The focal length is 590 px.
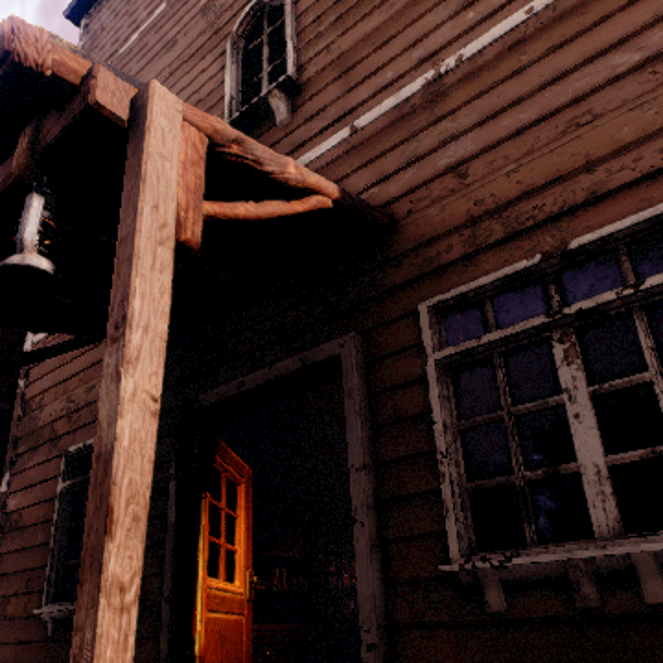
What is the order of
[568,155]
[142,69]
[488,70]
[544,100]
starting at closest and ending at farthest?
[568,155]
[544,100]
[488,70]
[142,69]

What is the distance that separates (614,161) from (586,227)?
14.4 inches

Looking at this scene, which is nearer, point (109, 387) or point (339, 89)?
point (109, 387)

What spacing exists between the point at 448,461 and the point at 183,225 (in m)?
1.76

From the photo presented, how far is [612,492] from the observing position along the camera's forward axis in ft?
8.48

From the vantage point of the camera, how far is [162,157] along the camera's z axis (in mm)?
2294

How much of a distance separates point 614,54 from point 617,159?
0.65m

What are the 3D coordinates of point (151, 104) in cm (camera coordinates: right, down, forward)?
(-71, -88, 236)

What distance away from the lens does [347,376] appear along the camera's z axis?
3.54 metres

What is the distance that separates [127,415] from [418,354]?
6.61 ft

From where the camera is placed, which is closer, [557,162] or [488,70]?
[557,162]

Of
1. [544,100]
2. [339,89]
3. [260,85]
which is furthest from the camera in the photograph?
[260,85]

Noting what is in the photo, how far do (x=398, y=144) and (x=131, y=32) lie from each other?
5.89m

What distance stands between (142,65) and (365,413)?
6.19 metres

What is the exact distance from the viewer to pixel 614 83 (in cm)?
329

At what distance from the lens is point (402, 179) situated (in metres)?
4.01

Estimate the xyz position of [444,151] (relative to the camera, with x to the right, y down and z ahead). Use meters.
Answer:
(0.69, -1.11, 3.86)

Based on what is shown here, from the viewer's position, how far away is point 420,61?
169 inches

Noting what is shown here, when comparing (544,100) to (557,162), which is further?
(544,100)

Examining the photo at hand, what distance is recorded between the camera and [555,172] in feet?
10.8

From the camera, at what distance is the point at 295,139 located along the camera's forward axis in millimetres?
4929

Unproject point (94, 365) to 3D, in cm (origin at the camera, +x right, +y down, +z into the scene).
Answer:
(-242, 36, 584)

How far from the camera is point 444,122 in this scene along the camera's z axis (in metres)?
3.95
